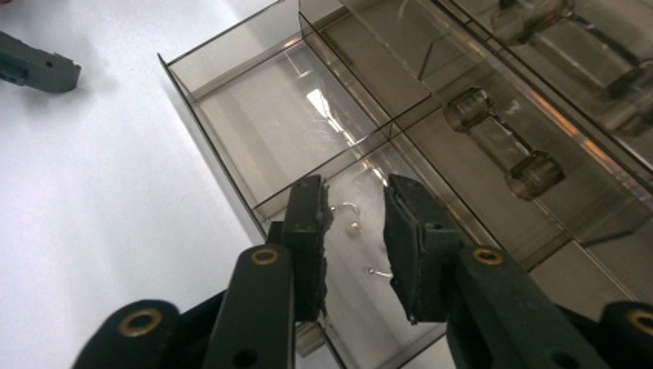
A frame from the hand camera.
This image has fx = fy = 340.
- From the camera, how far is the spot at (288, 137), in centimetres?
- Depth: 15.6 cm.
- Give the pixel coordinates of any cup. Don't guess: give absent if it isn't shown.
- absent
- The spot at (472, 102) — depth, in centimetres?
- The depth is 9.3 cm.
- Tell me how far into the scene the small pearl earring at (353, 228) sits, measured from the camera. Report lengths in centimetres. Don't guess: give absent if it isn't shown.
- The depth is 13.9 cm.
